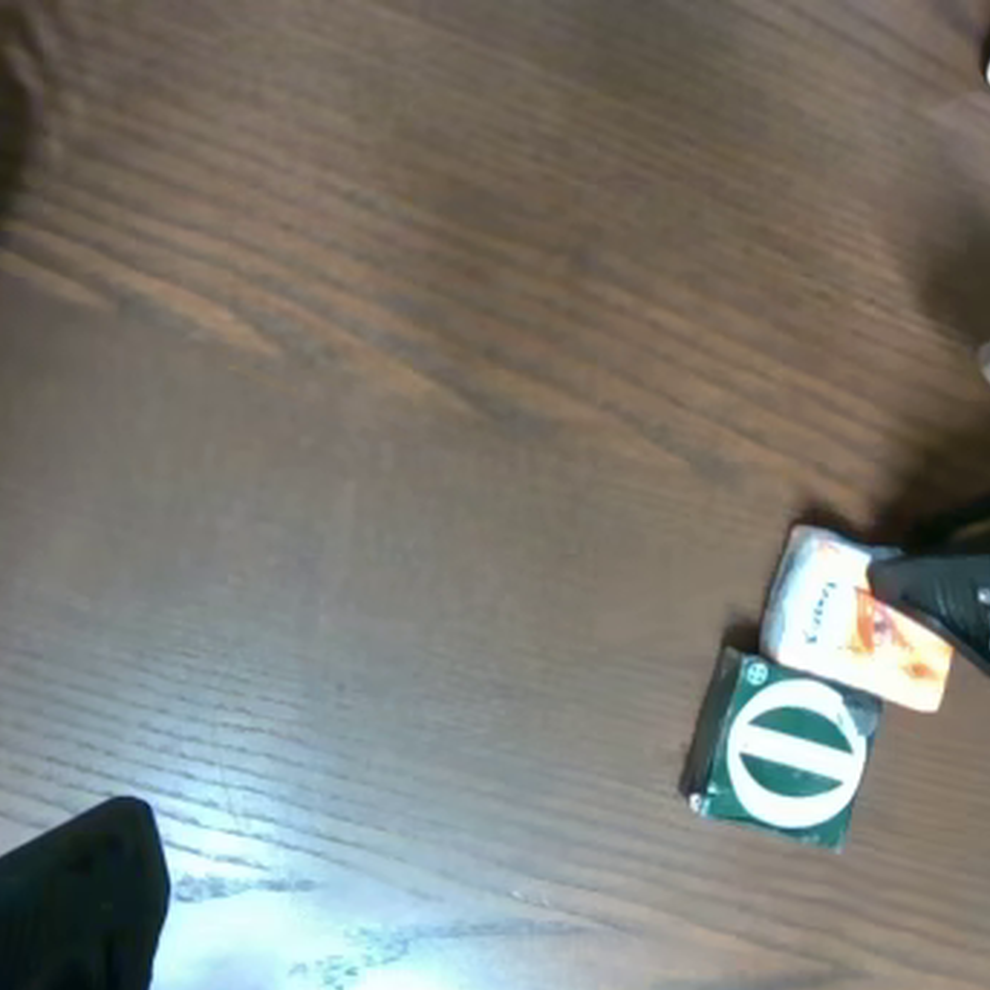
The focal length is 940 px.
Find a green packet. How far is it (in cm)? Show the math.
Location: (786, 731)
Endpoints: (700, 727), (861, 773)
Size in pixels = sqrt((861 - 700)**2 + (773 - 727)**2) = 167 px
Physical size ~ 6.5 cm
Depth = focal length * physical size / size in pixels = 940 * 6.5 / 167 = 36.6 cm
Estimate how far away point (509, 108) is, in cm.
36.2
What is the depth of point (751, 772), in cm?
35.1
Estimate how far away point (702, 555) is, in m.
0.38
